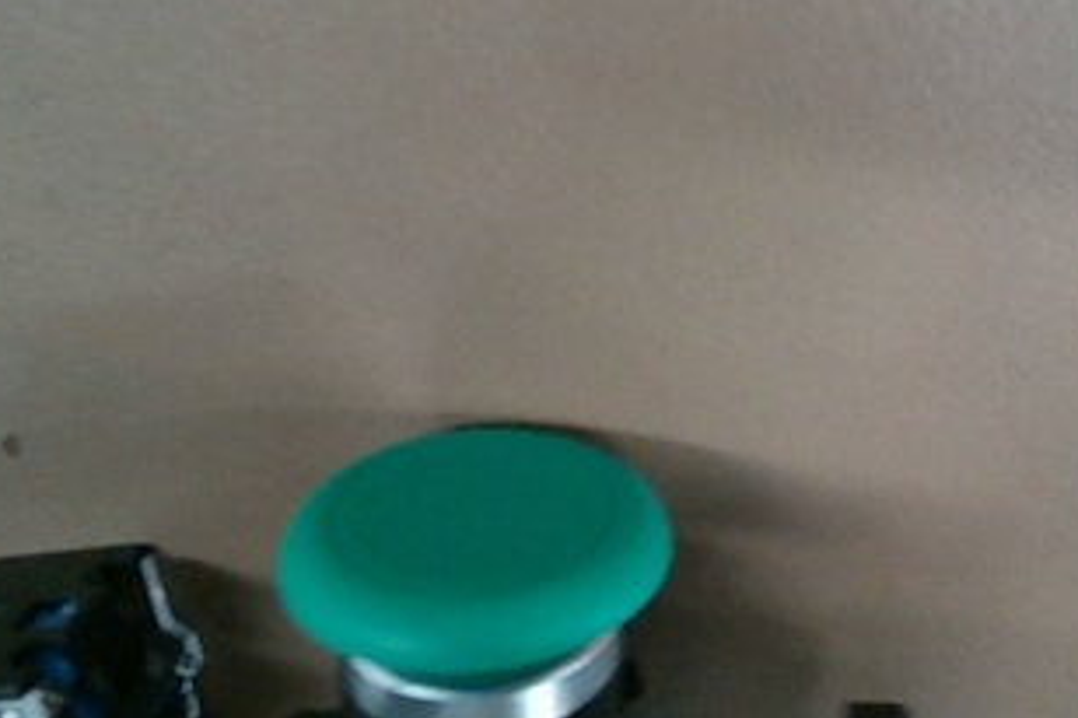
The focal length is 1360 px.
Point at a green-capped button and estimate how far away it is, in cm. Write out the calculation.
Location: (463, 558)
Edges: (281, 555), (670, 555)
Apparent span = 670 − 281 = 389 px
Actual span ≈ 3.9 cm
Depth = focal length × actual span / apparent span = 1360 × 3.9 / 389 = 13.6 cm
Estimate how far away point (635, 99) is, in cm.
13.9
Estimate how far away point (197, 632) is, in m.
0.167
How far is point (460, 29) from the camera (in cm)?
13.7
